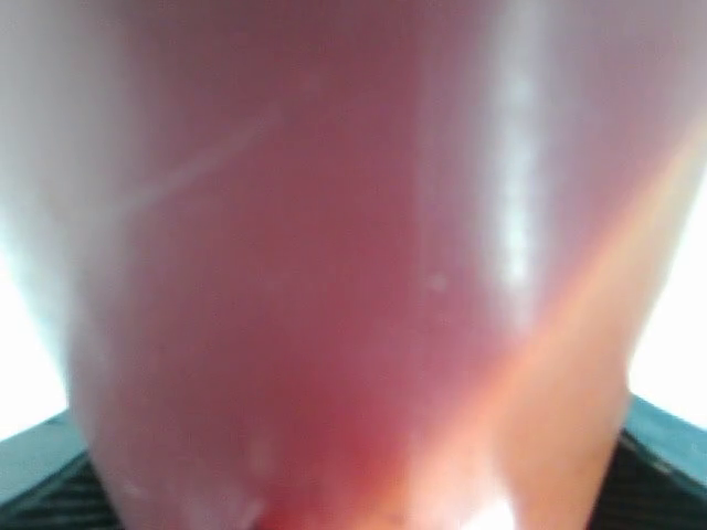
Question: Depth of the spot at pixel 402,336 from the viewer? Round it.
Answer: 2 inches

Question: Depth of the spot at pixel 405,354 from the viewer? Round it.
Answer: 2 inches

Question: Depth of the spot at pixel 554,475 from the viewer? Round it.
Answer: 3 inches

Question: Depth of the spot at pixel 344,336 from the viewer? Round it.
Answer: 2 inches

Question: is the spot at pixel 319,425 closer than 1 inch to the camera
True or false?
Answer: false

